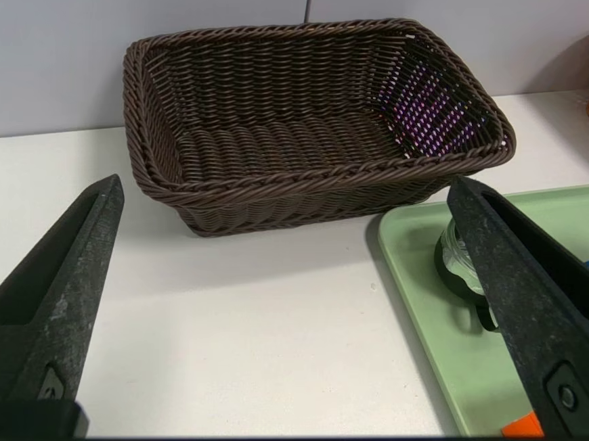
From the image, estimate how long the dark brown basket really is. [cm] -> 29.7
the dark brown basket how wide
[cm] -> 18.9
